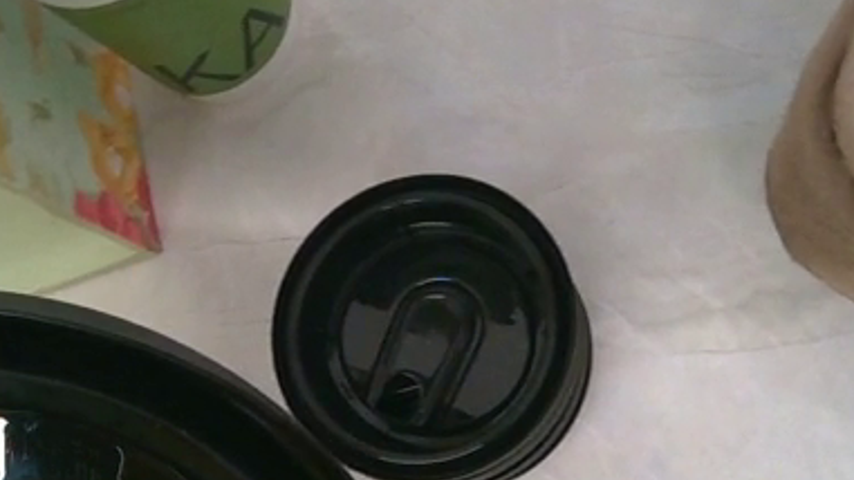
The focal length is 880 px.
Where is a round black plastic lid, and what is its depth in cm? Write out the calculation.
Location: (433, 324)
Edges: (274, 333), (588, 333)
Size in the image = 588 − 274 = 314 px
Physical size ≈ 9.1 cm
Distance = focal length × physical size / size in the image = 880 × 9.1 / 314 = 25.5 cm
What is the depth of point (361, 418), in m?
0.260
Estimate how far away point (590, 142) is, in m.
0.306
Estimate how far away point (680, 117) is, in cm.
29.8
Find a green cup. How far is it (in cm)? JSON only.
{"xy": [189, 3], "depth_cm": 27.5}
